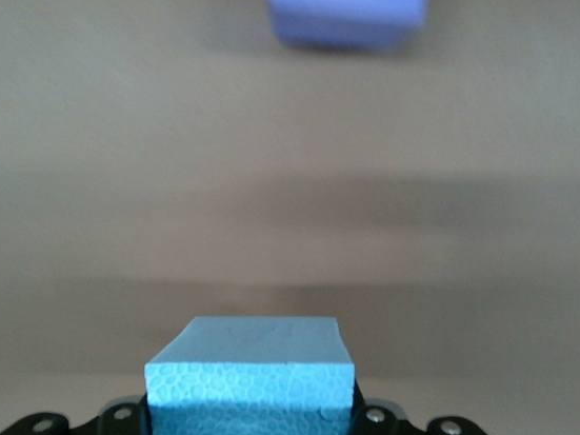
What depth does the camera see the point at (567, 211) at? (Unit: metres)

It's 0.239 metres away.

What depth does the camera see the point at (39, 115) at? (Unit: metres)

It's 0.225 metres away.

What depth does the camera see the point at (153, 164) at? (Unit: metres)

It's 0.231 metres away.

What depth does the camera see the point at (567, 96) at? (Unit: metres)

It's 0.226 metres away.

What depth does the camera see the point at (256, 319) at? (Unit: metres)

It's 0.179 metres away.

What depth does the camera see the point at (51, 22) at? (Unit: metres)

It's 0.216 metres away.

